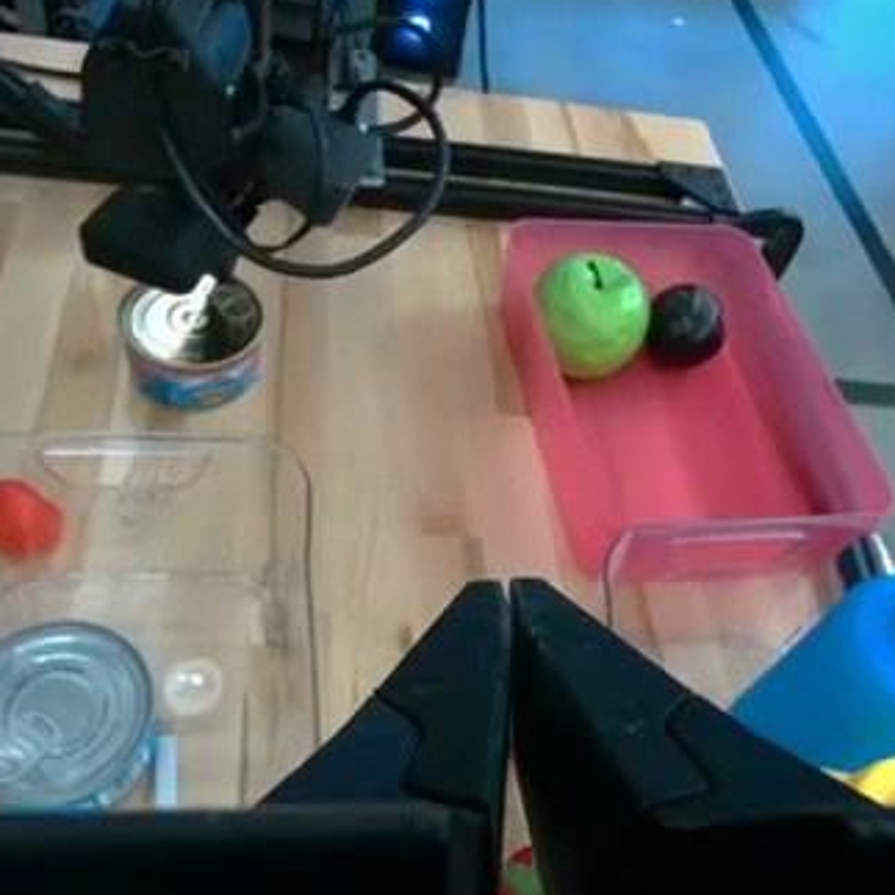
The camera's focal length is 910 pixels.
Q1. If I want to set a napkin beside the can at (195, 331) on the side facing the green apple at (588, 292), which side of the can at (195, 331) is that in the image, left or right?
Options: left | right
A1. right

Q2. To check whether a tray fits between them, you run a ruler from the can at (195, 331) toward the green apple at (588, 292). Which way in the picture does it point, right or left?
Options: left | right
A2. right

